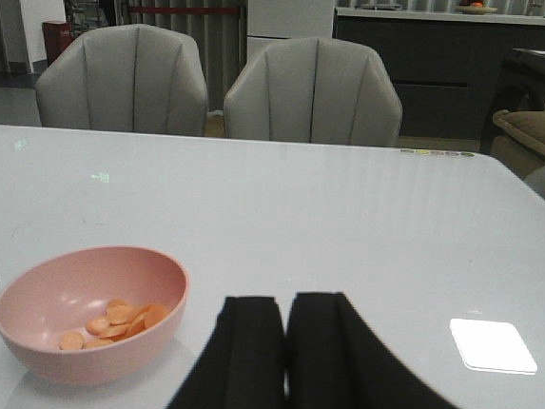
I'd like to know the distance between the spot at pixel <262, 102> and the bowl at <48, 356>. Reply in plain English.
It's about 106.5 centimetres.
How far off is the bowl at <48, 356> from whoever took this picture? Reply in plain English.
It's 28.9 centimetres away.
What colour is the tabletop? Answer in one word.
White
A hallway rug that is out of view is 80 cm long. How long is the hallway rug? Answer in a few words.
80 cm
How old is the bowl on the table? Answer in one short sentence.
I can't tell its age from the photo.
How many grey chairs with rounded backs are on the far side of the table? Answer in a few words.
Two chairs
